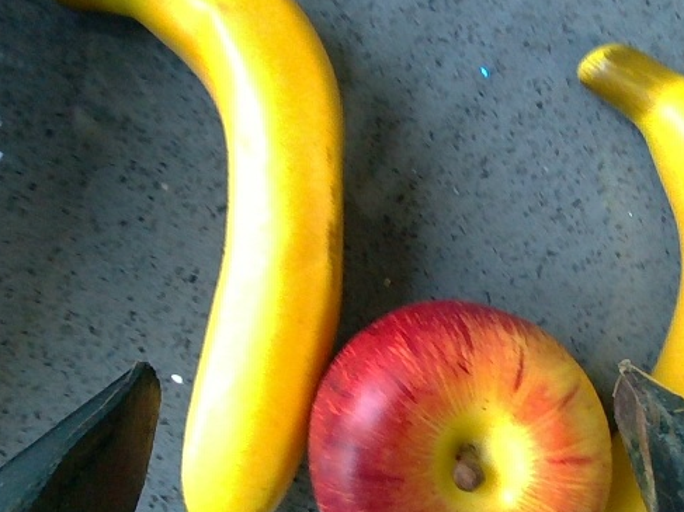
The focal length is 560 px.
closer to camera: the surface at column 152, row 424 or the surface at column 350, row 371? The surface at column 152, row 424.
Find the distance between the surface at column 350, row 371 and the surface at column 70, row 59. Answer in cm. Roughly 14.7 cm.
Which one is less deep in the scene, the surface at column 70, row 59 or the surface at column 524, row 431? The surface at column 524, row 431.
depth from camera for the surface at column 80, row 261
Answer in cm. Roughly 18.3 cm.
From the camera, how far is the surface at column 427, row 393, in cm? Roughly 12.4 cm.
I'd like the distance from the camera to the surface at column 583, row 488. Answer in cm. Roughly 12.3 cm.
